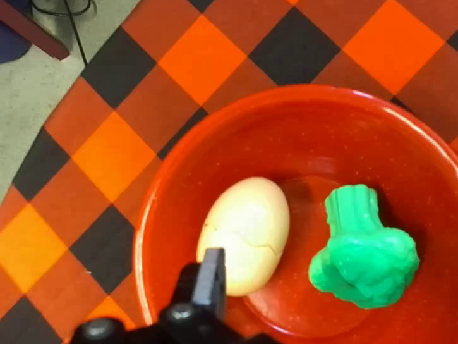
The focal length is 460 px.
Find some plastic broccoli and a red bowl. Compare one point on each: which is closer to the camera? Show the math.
Plastic broccoli: pixel (362, 269), depth ≈ 20.4 cm
Red bowl: pixel (320, 138), depth ≈ 23.5 cm
Comparison: 20.4 < 23.5
Closer to the camera: plastic broccoli
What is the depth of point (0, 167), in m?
1.09
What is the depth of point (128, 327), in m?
0.28
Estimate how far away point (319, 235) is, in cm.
25.7
